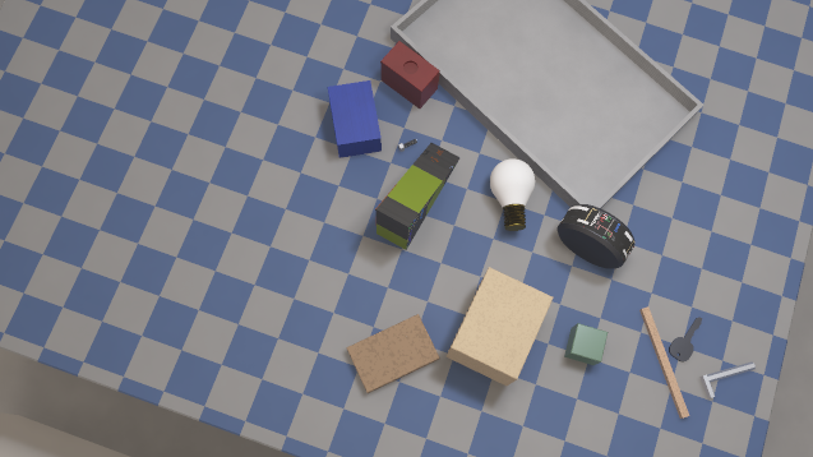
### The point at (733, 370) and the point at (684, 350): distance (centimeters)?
about 5.8 cm

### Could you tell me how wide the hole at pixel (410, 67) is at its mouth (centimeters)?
about 1.8 cm

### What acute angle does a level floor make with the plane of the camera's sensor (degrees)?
about 16°

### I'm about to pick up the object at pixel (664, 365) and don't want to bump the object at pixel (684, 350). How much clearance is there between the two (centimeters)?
about 0.7 cm

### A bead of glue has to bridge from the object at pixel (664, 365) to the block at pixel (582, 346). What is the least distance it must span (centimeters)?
about 5.5 cm

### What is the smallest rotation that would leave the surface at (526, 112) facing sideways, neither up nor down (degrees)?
about 90°

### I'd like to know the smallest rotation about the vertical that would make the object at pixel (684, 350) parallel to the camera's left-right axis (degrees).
about 54°

